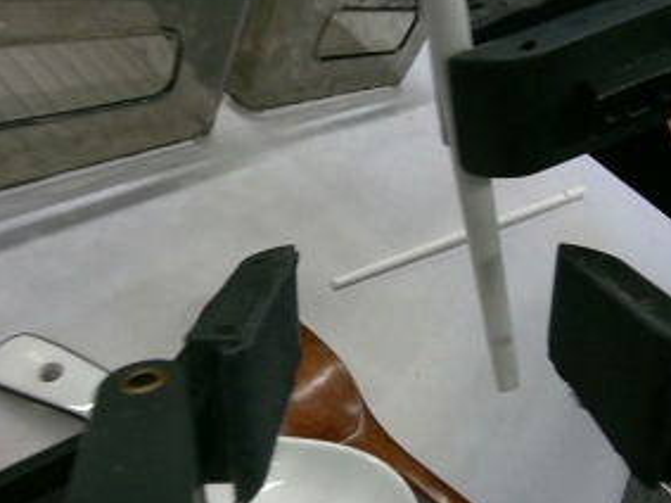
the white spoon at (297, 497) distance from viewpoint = 15.4 centimeters.
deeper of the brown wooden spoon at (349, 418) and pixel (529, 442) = Pixel (529, 442).
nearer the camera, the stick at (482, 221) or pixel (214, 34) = The stick at (482, 221).
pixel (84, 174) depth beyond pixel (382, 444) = 3.8 centimeters.
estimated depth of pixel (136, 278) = 19.5 centimeters.
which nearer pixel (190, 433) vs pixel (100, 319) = Pixel (190, 433).
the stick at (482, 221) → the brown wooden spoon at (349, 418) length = 10.4 centimeters.
